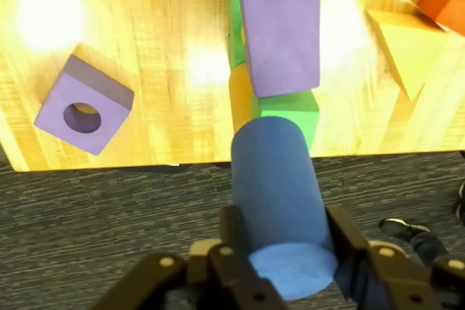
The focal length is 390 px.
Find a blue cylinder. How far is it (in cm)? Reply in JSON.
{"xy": [277, 192], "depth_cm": 16.1}
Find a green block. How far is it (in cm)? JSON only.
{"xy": [293, 106], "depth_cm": 23.5}
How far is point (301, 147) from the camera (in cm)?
18.6
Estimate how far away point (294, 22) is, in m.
0.20
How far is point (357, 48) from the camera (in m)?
0.41
